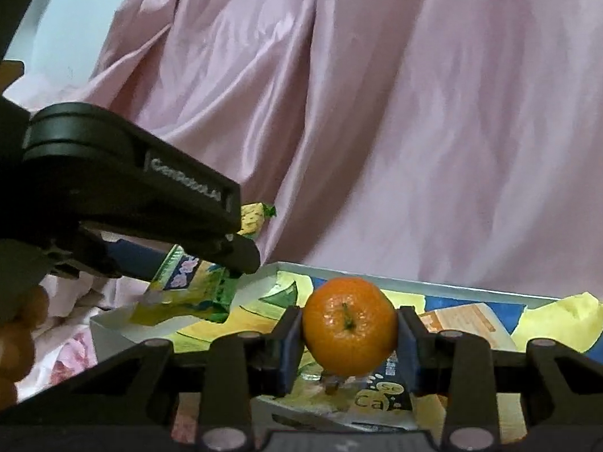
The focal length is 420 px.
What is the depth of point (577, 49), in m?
0.365
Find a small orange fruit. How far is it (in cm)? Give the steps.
Pixel: (348, 316)
Edges: (349, 277), (349, 376)
Size in the image = 376 - 277 = 99 px
Actual size ≈ 3.2 cm
Depth = focal length * actual size / size in the image = 420 * 3.2 / 99 = 13.6 cm
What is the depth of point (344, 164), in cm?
51.9
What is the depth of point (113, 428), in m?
0.052
